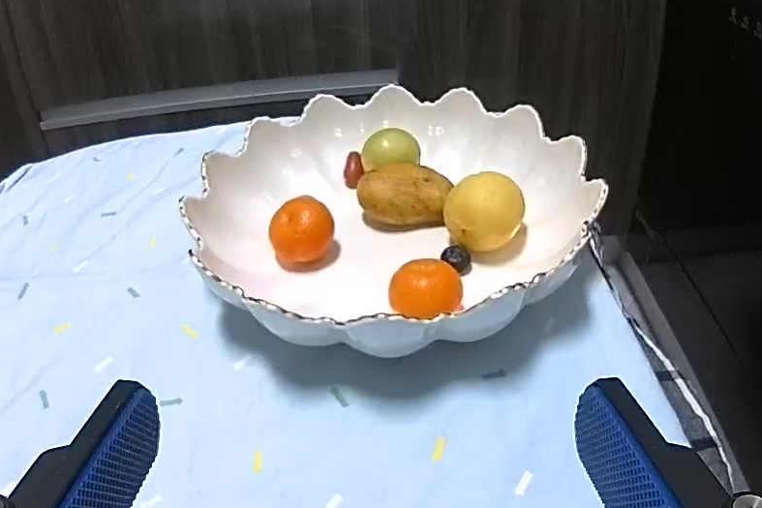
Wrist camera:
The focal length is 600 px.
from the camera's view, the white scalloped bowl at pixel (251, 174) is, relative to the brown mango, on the left.
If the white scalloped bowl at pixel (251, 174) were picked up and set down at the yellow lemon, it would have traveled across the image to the right.
